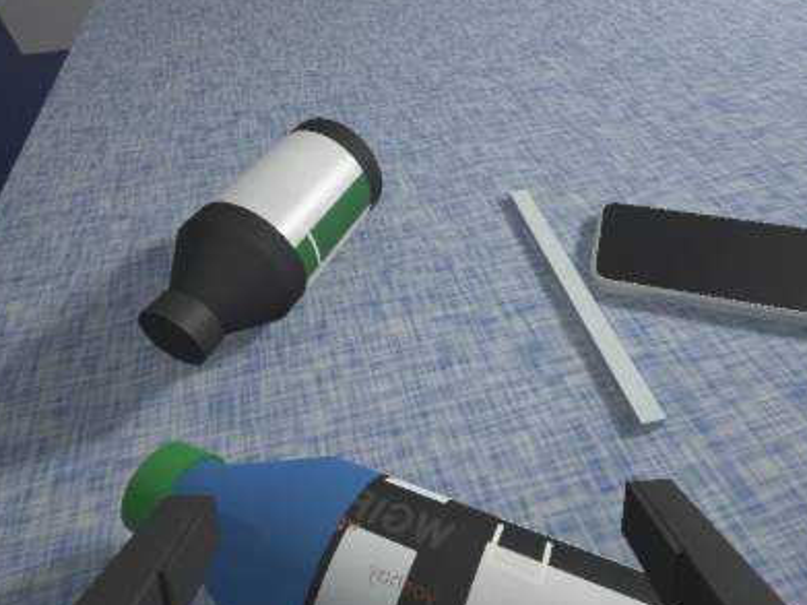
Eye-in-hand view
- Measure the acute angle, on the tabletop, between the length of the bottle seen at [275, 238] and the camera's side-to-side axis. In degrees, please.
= 66
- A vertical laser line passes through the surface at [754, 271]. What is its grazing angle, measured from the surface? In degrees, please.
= 90
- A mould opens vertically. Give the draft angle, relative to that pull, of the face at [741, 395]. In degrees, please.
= 90
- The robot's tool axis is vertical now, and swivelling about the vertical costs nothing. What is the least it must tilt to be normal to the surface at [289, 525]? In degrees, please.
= 5
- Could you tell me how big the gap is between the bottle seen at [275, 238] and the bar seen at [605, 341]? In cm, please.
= 7.9
